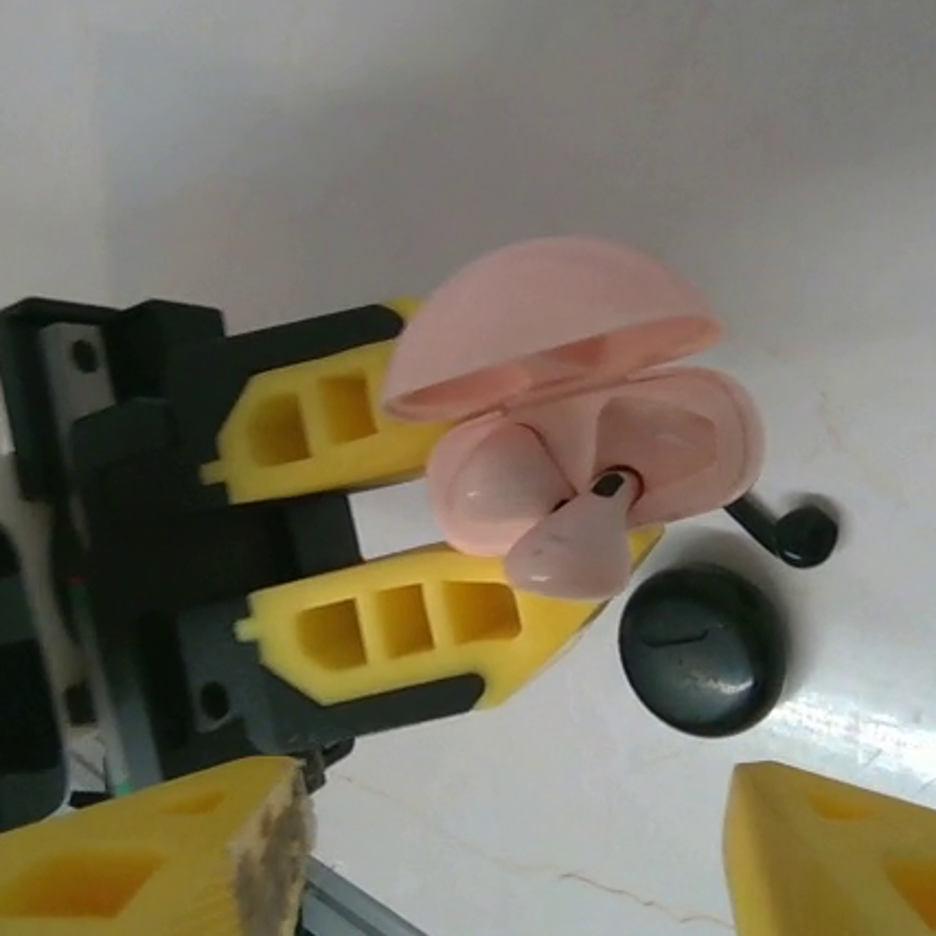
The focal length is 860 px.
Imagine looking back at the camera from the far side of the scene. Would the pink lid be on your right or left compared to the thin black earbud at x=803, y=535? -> Right.
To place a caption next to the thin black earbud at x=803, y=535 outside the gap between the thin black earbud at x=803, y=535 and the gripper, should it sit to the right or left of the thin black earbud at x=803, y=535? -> Right.
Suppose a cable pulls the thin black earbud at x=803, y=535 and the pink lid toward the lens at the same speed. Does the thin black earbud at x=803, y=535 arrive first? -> No.
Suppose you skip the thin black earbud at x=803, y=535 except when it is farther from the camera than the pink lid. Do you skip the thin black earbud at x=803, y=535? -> No.
